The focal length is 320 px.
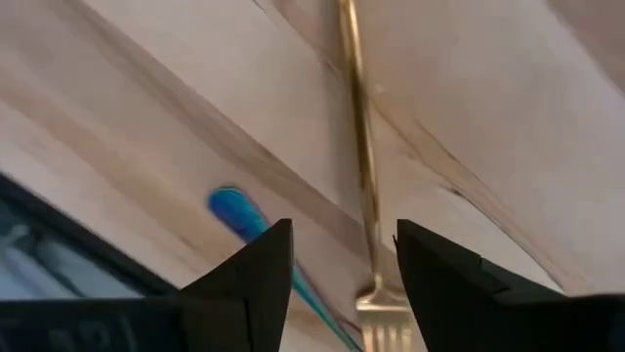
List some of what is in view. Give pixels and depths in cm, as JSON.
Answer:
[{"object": "teal-blue utensil", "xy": [235, 209], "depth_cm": 13.1}, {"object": "gold fork", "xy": [366, 197], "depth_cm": 12.0}]

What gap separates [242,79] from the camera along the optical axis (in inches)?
4.21

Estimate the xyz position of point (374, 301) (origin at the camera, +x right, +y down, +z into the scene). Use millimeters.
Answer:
(26, 58, 146)

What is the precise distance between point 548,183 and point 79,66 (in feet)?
0.560

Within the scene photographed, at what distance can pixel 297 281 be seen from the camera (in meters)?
0.148

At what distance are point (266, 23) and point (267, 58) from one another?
10 millimetres

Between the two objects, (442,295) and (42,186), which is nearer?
(442,295)

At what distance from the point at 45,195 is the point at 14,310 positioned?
151 mm

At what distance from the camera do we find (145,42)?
106 mm

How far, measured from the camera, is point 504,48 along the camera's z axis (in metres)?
0.089

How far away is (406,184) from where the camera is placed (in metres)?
0.115

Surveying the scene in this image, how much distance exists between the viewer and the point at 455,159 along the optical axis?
107mm

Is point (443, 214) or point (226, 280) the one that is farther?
point (443, 214)

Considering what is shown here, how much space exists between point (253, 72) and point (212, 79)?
15 mm

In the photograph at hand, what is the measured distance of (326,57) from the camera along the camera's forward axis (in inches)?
3.89

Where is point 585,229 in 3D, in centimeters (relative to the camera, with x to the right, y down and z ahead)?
(9.5, 1.9, 11.1)

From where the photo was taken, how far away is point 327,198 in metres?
0.124

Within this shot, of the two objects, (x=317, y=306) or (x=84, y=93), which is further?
(x=317, y=306)
